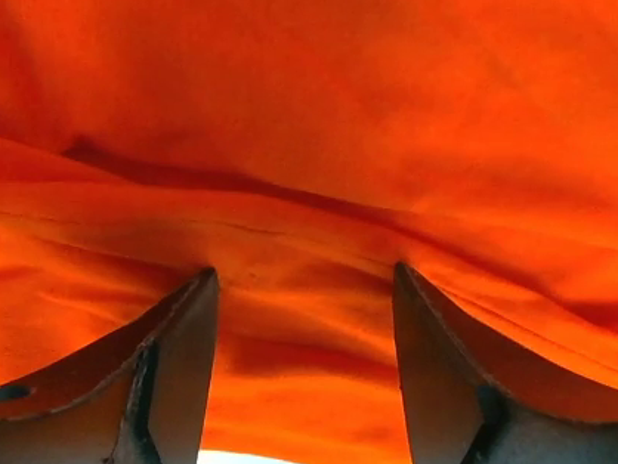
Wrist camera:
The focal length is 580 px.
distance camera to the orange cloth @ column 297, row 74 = 5 in.
